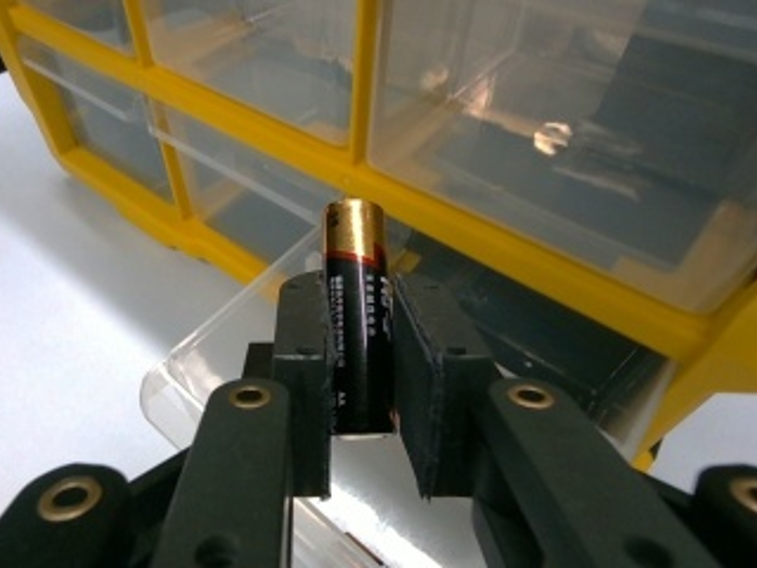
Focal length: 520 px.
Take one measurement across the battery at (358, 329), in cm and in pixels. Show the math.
True span ≈ 4.4 cm
Opposite edges: (352, 199), (363, 433)
Span in pixels = √((363 − 352)² + (433 − 199)²) = 234 px
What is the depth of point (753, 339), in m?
0.121
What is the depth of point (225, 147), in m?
0.223
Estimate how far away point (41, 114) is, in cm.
33.5
